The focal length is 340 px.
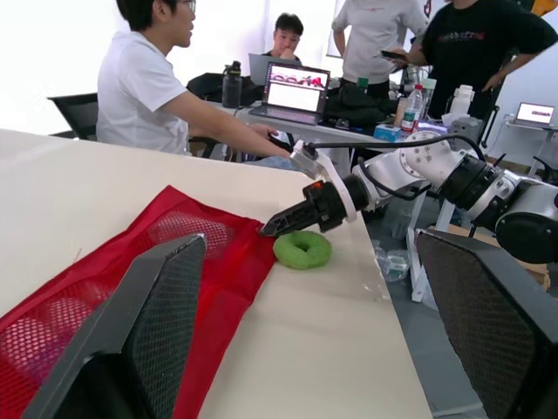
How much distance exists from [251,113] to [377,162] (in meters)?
0.978

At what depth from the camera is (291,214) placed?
41.0 centimetres

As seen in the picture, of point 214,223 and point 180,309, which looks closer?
point 180,309

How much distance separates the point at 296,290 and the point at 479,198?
221 mm

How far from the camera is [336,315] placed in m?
0.329

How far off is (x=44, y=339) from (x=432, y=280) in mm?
260

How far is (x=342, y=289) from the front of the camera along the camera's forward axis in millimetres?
366

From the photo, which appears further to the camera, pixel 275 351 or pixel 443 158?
pixel 443 158

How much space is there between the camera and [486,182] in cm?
36.4

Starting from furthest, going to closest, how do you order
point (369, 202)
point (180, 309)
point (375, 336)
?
point (369, 202)
point (375, 336)
point (180, 309)

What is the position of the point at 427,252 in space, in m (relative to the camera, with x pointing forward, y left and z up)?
(0.099, -0.042, -0.012)

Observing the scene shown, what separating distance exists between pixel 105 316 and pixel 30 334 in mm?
236

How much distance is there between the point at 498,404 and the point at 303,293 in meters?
0.287

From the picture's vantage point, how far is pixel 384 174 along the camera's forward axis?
409 millimetres

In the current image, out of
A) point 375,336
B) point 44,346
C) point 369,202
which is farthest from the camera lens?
point 369,202

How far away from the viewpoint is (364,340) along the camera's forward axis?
1.006ft

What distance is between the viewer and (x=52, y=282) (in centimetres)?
28.6

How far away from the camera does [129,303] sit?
63 millimetres

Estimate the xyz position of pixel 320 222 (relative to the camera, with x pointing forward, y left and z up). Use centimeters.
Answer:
(40.9, -4.6, -1.4)

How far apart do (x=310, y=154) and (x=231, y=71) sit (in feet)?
3.426

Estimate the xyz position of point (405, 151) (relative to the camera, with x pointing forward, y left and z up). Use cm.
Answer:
(40.6, -14.8, 7.1)

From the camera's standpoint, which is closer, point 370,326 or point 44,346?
point 44,346

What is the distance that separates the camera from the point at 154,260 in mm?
76
